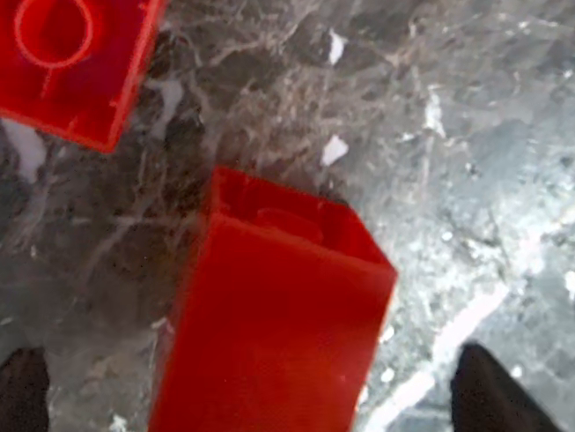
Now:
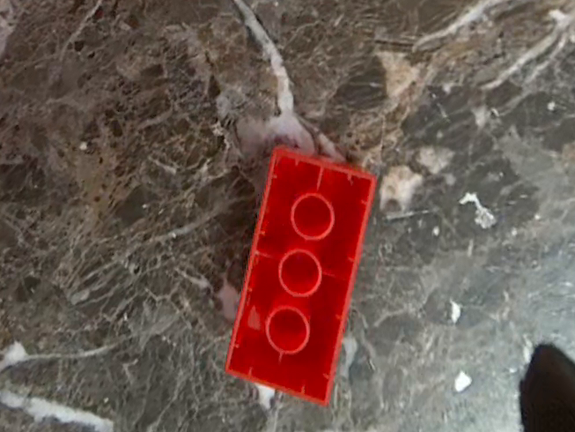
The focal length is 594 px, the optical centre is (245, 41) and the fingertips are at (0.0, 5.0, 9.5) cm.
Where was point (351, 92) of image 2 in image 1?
out of view
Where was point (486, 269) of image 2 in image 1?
out of view
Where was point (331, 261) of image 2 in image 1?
out of view
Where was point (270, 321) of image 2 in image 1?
[23, 11]
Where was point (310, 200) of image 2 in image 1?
out of view
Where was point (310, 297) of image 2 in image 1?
out of view
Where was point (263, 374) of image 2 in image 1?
[4, 101]
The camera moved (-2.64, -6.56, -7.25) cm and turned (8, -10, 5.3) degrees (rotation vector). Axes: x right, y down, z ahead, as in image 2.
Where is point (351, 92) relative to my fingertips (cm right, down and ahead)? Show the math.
Match in image 1: out of view, so can't triangulate
Depth by eye ≈ 20.0 cm
Right of the camera = (x - centre x) * depth / focal length = (351 - 245) * 20.0 / 594 = 3.6 cm
Down from the camera = (y - centre y) * depth / focal length = (92 - 41) * 20.0 / 594 = 1.7 cm
From the fingertips = (right, down, depth) - fingertips = (3.6, 1.7, 20.0) - (0.0, 5.0, 9.5) = (3.6, -3.3, 10.5) cm
Between the fingers? no
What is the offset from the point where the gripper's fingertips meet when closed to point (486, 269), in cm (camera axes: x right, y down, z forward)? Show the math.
Match in image 1: out of view, so can't triangulate
Depth by eye ≈ 19.0 cm
Right of the camera ≈ 7.7 cm
Down from the camera ≈ 6.8 cm
From the fingertips = (right, down, depth) - fingertips = (7.7, 6.8, 19.0) - (0.0, 5.0, 9.5) = (7.7, 1.8, 9.5) cm
Between the fingers? no
